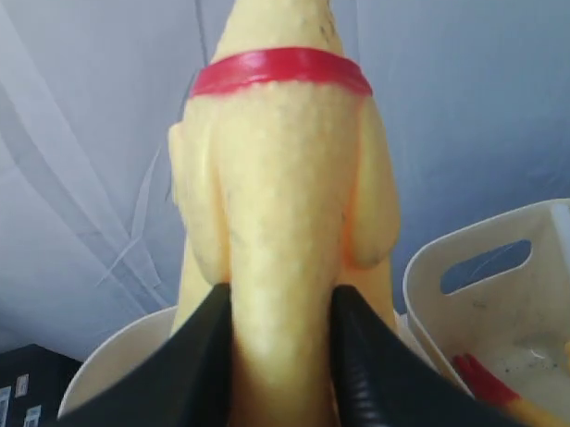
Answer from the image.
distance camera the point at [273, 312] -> approximately 9.6 cm
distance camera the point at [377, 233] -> approximately 11.6 cm
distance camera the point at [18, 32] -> approximately 31.7 cm
